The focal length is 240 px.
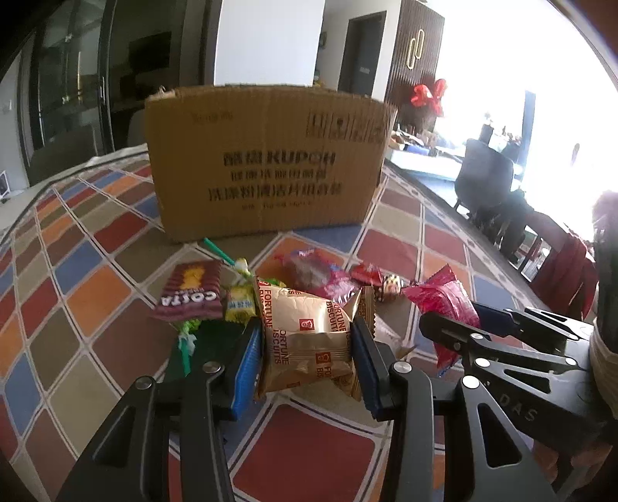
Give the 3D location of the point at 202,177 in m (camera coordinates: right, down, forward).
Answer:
(-0.089, -0.073, 0.181)

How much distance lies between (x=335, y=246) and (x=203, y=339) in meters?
0.161

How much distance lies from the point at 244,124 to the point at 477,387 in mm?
212

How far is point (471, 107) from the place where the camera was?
2.124 meters

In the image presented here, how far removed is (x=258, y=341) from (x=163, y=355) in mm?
97

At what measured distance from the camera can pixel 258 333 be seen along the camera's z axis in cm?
10.2

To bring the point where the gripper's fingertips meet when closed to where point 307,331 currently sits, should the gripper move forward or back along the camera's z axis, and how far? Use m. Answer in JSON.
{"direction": "back", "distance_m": 0.027}

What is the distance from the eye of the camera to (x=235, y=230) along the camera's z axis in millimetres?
235

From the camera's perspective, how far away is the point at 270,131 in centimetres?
17.1

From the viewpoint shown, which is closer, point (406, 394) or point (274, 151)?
point (406, 394)

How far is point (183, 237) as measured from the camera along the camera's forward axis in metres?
0.218

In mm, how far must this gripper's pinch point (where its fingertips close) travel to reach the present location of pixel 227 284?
94

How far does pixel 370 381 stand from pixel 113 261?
26.1cm

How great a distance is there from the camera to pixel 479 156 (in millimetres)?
949

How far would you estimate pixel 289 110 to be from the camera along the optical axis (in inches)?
6.34

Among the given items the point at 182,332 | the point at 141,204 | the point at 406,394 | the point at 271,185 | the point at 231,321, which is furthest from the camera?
the point at 141,204

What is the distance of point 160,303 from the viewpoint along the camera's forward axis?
0.127 m

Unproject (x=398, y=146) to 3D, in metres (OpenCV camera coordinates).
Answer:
(0.900, -1.141, 2.004)

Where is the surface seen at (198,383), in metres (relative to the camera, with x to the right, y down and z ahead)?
(-0.035, 0.040, 0.065)

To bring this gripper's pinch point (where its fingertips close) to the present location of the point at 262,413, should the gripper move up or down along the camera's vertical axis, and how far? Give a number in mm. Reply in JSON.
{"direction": "down", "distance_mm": 59}

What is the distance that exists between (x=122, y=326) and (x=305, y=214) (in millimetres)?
208

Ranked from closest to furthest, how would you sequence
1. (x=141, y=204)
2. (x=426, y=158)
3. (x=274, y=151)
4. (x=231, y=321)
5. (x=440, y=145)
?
(x=231, y=321), (x=274, y=151), (x=141, y=204), (x=426, y=158), (x=440, y=145)

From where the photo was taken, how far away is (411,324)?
18.6 cm

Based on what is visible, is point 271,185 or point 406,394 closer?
point 406,394

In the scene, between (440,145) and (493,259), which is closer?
(493,259)

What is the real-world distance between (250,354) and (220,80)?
1.446 m

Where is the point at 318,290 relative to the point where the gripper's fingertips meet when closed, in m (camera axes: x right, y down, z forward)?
(0.009, -0.015, 0.041)
